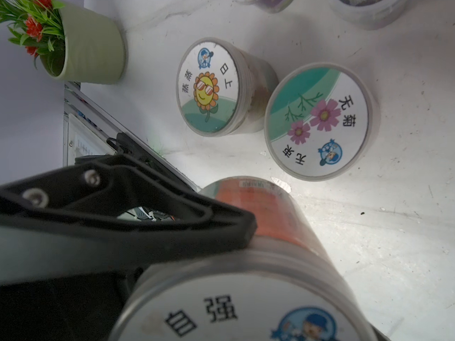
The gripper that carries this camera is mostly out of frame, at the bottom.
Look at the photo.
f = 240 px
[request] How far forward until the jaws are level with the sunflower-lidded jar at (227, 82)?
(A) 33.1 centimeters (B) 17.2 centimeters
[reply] B
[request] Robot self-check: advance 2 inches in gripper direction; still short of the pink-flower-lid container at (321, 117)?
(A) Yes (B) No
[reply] A
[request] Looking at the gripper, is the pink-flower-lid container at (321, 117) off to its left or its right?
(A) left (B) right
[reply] B
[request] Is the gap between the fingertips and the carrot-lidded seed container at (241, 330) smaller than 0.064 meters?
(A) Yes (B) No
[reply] A
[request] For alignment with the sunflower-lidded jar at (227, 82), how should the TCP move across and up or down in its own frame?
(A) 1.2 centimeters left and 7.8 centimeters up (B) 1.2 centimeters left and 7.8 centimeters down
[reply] A
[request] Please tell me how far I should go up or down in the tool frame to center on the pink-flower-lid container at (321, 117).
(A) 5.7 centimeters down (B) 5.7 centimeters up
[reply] B
